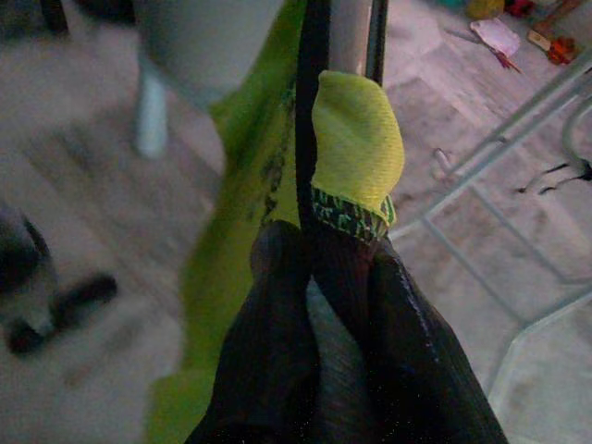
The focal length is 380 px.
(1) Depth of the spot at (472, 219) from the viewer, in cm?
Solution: The depth is 115.8 centimetres.
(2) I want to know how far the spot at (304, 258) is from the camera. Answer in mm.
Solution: About 69 millimetres from the camera.
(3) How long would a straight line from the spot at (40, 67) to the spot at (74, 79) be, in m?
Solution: 0.086 metres or so.
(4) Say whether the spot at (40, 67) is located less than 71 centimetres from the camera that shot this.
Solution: No.
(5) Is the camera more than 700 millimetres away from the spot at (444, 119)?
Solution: Yes.
